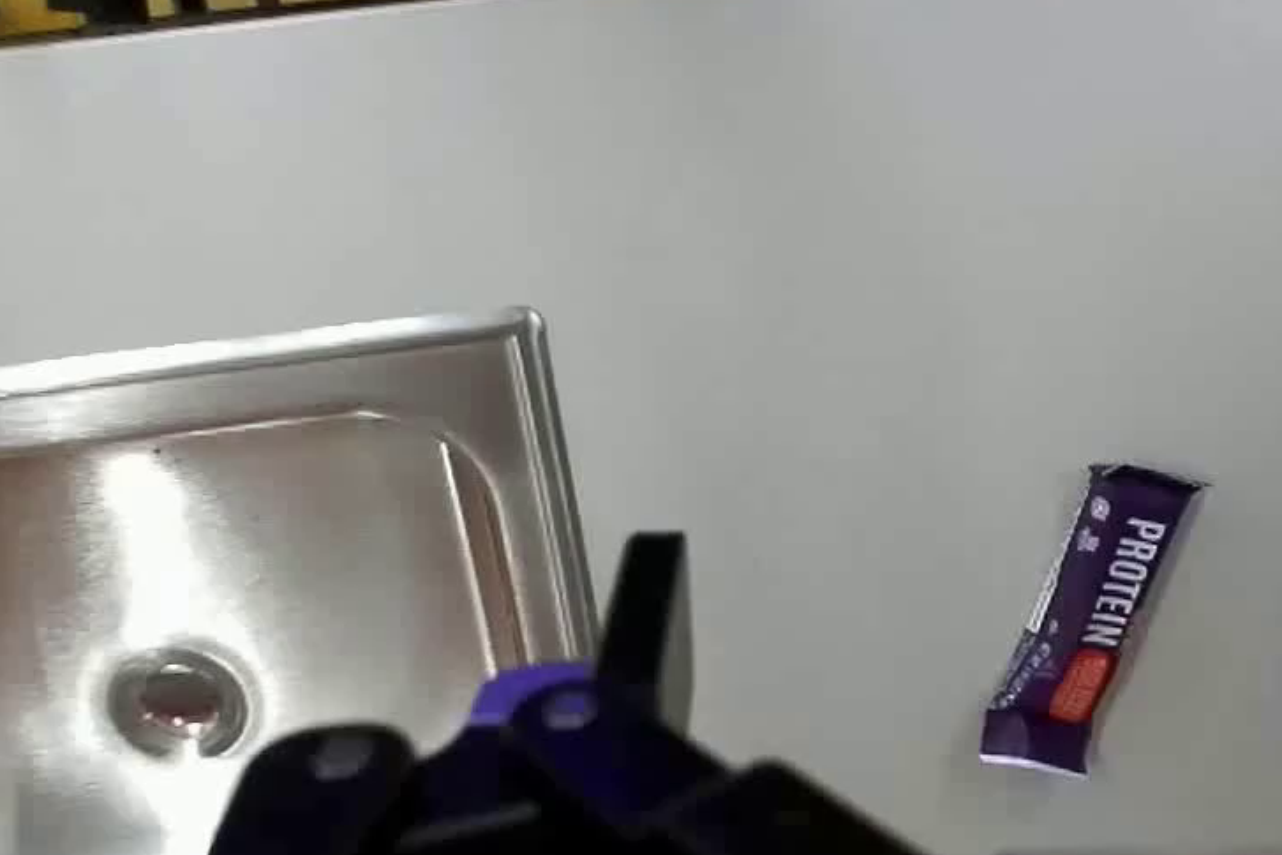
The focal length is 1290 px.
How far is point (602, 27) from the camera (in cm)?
44.8
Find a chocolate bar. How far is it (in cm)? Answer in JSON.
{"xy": [1099, 591], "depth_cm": 52.2}
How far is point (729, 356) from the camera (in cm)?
49.2
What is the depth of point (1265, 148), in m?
0.474
